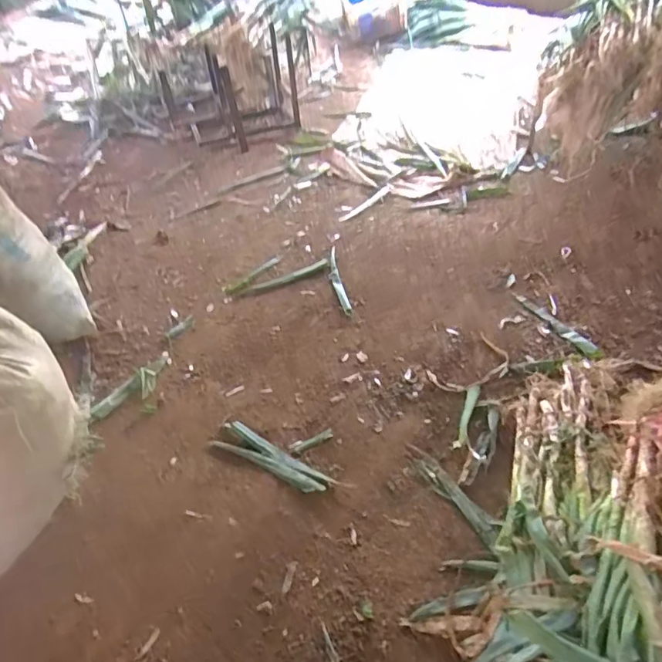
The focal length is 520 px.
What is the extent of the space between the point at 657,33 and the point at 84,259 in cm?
236.5

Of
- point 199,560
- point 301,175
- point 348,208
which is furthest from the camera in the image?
point 301,175

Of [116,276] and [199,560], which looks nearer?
[199,560]

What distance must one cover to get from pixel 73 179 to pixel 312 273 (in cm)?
138.5

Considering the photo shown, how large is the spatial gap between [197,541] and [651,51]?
234.7 centimetres

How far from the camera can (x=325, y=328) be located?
5.685 feet

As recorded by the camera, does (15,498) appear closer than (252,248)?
Yes

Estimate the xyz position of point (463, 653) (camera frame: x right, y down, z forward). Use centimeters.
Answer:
(27.1, 65.9, 106.0)

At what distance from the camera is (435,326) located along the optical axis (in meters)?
1.708

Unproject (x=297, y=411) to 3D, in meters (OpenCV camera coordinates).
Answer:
(-0.097, 0.233, 1.498)

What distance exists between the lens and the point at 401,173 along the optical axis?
7.875 feet

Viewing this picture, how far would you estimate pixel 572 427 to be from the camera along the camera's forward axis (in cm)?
131.4

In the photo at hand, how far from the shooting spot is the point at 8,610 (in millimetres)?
1119

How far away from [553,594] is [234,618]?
671 mm

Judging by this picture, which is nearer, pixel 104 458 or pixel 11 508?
pixel 11 508

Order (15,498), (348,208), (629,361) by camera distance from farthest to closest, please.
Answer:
(348,208) > (629,361) > (15,498)

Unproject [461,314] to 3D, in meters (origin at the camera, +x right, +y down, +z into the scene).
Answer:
(0.441, -0.056, 1.749)

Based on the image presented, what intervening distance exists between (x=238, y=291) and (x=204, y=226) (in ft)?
1.418

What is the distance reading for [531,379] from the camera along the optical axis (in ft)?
4.964

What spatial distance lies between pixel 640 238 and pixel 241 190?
1675 millimetres

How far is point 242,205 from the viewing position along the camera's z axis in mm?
2283

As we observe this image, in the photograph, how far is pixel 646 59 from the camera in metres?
2.004

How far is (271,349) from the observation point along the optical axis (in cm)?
167.1
